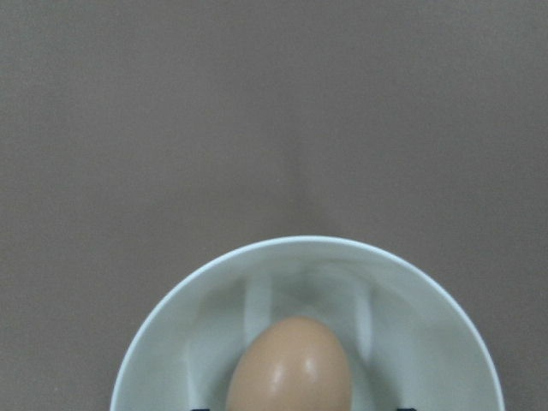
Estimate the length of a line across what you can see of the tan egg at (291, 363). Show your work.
Real span ≈ 3.9 cm
Endpoints: (238, 363), (348, 363)
Apparent span = 348 − 238 = 110 px
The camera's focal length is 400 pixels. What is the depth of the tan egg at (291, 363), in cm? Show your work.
Distance from the camera = focal length × real span / apparent span = 400 × 3.9 / 110 = 14.2 cm
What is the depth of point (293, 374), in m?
0.131
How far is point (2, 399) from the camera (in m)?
0.167
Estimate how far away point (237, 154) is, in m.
0.171
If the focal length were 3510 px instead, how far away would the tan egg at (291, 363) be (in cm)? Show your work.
Distance from the camera = focal length × real span / apparent span = 3510 × 3.9 / 110 = 124.4 cm
